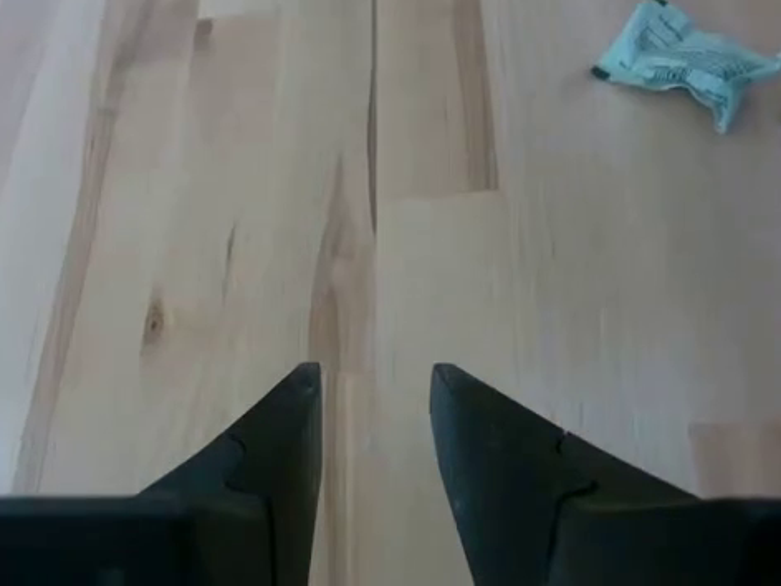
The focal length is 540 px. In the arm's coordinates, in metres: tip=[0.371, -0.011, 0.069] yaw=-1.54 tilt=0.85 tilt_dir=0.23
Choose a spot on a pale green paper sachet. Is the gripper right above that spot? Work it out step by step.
Pale green paper sachet: pixel (664, 55)
Where the gripper would land: (407, 446)
Gap right in the image ≈ 0.098 m
Gap up in the image ≈ 0.121 m
Image right, in the arm's axes = (cos(yaw), sin(yaw)) = (cos(-1.54), sin(-1.54)) = (0.031, -1.000)
Image up, in the arm's axes = (-sin(yaw), cos(yaw)) = (1.000, 0.031)
Move = gap right × image right + gap up × image up = 0.098 × (0.031, -1.000) + 0.121 × (1.000, 0.031) = (0.124, -0.094) m
Goal = tip + move = (0.371, -0.011) + (0.124, -0.094) = (0.495, -0.105) m
Length of the move = √(0.124² + (-0.094)²) = 0.156 m
Lined up (within 0.02 m)? 0.156 ≥ 0.02, so no
